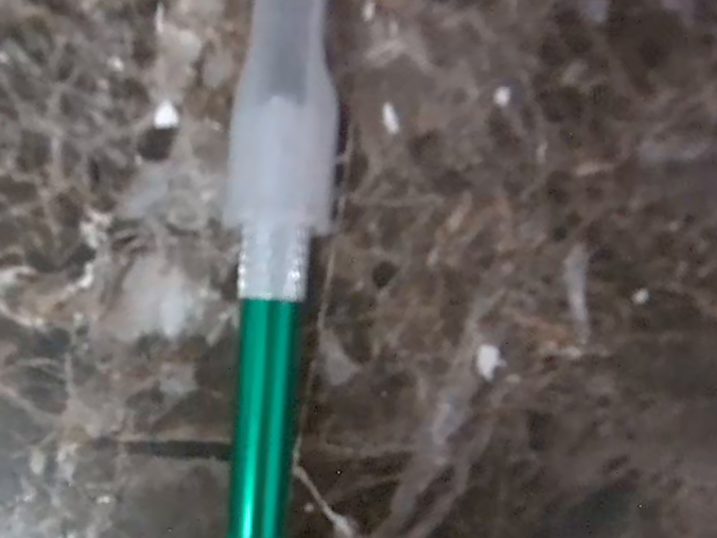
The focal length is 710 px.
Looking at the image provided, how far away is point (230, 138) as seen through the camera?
0.089 metres

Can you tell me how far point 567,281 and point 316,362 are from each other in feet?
0.106

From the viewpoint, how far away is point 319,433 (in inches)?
3.66

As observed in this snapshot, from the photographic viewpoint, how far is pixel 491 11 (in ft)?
0.325

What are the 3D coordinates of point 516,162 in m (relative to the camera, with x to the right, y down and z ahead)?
(0.018, -0.011, 0.098)

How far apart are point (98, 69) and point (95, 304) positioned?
2.7cm

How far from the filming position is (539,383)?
97 mm

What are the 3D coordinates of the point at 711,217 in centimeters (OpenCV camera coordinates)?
(4.1, -0.4, 10.1)

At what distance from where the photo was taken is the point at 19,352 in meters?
0.088

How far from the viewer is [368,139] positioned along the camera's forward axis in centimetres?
9.6

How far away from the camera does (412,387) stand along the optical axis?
0.095 m

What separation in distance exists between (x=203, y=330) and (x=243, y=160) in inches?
0.81

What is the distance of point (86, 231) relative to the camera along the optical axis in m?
0.090

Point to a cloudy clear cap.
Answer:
(291,47)

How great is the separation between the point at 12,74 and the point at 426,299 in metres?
0.059
